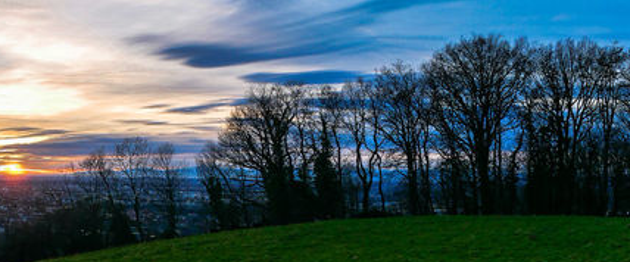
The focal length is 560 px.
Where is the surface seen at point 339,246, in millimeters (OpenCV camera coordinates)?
(1241, 6226, 31004)

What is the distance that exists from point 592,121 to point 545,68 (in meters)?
6.57

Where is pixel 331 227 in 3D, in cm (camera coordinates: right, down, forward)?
(105, 643, 3828)

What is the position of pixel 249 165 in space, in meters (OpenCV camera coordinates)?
(-6.77, 3.54, 57.46)

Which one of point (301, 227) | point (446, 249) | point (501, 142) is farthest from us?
point (501, 142)

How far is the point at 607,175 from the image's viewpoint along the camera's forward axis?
2131 inches

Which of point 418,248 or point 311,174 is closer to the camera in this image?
point 418,248

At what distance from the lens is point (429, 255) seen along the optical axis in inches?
1059

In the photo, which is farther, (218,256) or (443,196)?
(443,196)

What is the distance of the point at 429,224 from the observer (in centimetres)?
3664

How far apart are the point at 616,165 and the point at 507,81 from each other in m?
13.2

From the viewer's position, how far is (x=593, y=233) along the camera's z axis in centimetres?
2846

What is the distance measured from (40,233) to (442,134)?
3790 centimetres

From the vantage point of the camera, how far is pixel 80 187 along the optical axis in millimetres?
64849

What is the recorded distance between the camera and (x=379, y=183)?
2273 inches

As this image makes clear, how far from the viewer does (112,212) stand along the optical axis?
180ft

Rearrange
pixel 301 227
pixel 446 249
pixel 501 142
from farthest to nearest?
pixel 501 142
pixel 301 227
pixel 446 249

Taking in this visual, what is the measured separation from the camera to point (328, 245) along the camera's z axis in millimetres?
31583

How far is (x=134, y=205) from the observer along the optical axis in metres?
61.2

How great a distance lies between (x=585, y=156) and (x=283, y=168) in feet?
92.5

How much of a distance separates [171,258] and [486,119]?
3156 cm

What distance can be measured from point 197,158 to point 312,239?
34907 mm
